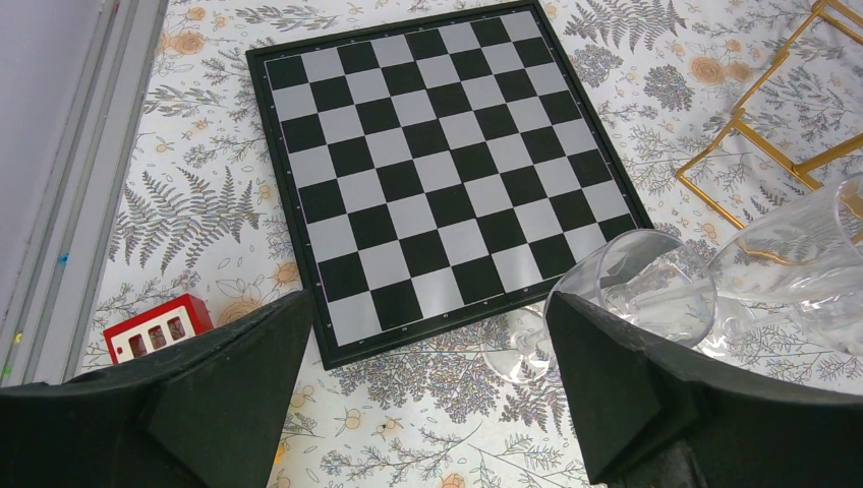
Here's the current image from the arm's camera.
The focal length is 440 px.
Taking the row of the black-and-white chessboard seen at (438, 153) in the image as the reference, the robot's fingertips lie below it.
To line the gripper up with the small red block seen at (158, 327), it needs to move 8 inches to the left.
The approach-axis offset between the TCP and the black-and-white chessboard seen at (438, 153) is 10 inches.
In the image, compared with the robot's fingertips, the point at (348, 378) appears lower.
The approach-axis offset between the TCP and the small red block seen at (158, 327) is 3 inches.
